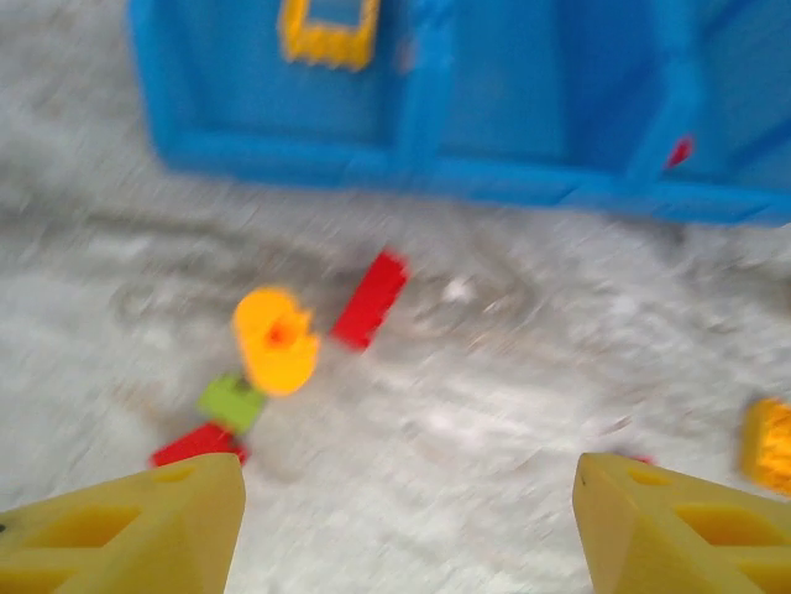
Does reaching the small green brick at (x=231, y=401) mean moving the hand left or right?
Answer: For the small green brick at (x=231, y=401), it's left.
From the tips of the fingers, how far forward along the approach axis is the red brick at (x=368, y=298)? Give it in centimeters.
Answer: It's 20.2 centimeters.
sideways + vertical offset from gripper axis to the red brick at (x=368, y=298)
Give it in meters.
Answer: The in-plane displacement from the gripper axis to the red brick at (x=368, y=298) amounts to 0.024 meters left and 0.058 meters down.
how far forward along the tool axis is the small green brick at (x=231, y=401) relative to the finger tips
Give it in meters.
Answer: Looks like 0.150 meters.
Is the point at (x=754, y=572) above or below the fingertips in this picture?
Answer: In the picture, the point at (x=754, y=572) is below the fingertips.
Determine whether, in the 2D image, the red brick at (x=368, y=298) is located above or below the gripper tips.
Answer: The red brick at (x=368, y=298) appears above the gripper tips in the 2D image.
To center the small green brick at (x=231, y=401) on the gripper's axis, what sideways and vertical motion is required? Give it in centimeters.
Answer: Move the gripper 9.8 centimeters left and 9.8 centimeters down.
